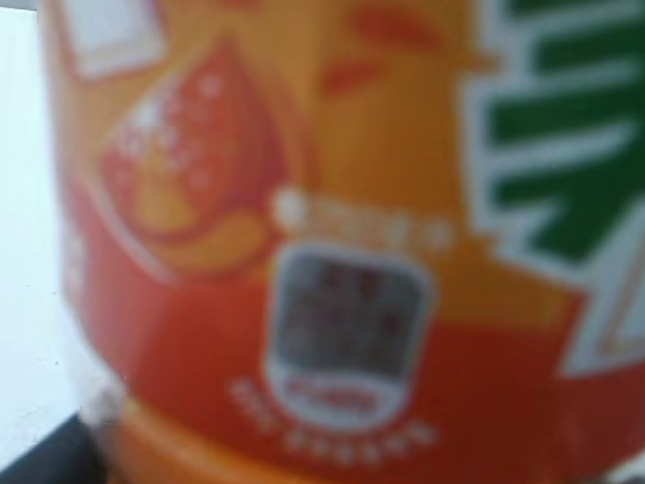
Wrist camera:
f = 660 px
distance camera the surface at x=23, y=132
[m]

I'd say 0.283 metres.

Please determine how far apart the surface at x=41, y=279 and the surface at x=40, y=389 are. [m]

Roughly 0.047 metres in a straight line.

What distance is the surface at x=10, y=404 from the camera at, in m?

The surface at x=10, y=404 sits about 0.171 metres away.

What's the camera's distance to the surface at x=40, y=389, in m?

About 0.176 metres.

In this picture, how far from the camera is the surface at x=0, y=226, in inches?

Depth: 9.0 inches.

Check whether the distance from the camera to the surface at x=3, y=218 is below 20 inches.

Yes.

